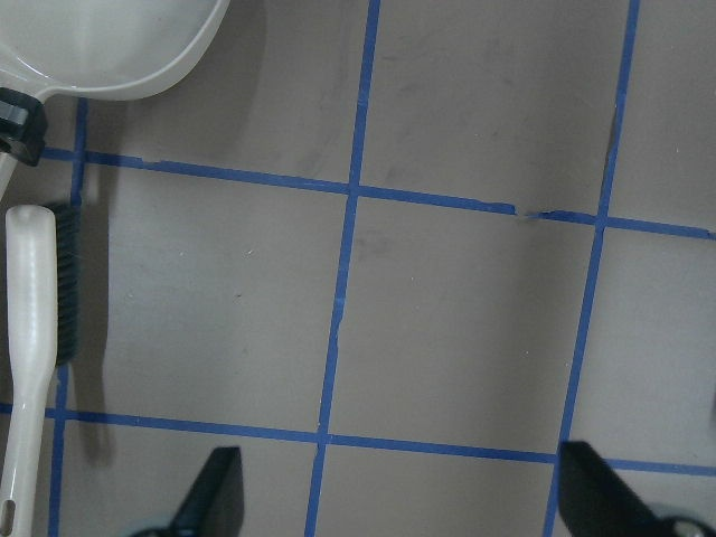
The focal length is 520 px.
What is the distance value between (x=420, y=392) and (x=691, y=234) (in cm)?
30.2

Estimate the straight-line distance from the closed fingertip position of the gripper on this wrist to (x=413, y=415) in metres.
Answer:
0.35

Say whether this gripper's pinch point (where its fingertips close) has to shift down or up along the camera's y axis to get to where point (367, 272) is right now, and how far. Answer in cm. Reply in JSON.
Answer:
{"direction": "up", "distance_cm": 5.6}

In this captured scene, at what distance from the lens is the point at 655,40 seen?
0.47 metres

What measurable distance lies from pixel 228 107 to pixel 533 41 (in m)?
0.28

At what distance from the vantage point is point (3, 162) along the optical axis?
1.225ft

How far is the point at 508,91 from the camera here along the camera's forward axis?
1.550ft

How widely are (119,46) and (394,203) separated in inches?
10.80

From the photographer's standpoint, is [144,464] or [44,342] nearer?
[44,342]

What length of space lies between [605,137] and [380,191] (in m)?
0.22

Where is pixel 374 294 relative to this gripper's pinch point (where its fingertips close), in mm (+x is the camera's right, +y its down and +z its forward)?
(2, -35, 326)

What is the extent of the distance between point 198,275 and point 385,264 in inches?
6.75

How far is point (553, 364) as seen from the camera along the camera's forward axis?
1.655 feet

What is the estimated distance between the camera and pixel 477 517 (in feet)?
1.70

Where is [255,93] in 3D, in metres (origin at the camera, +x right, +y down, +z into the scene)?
(-0.092, -0.156, 0.460)

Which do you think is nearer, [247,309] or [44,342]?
[44,342]

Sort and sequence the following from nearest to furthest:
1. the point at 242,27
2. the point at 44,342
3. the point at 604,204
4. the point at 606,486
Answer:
the point at 606,486 < the point at 44,342 < the point at 242,27 < the point at 604,204

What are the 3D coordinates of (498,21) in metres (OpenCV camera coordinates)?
(0.125, -0.223, 0.465)

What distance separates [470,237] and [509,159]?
0.263 feet

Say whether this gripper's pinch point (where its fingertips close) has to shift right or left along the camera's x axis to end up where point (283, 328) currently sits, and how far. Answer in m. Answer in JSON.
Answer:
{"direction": "left", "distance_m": 0.083}

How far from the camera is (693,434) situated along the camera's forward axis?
0.52 metres

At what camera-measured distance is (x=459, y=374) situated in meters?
0.50

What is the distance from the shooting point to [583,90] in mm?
476

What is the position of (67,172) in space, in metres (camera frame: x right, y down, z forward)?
(-0.257, -0.086, 0.457)

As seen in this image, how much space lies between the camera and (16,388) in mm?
416

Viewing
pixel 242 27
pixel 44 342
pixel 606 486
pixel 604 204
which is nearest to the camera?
pixel 606 486

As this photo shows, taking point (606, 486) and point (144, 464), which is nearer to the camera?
point (606, 486)
